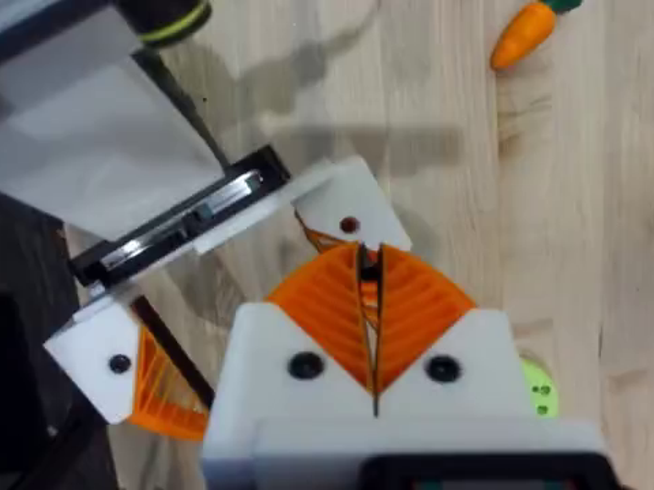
Which one is closer to the lens, the holder at 342,204 or point 379,168, in this image?
The holder at 342,204.
checking depth order, point 515,41 or point 611,227 nearer the camera?
Point 515,41.
Less than 40 cm between the lens and point 106,177?
Yes.
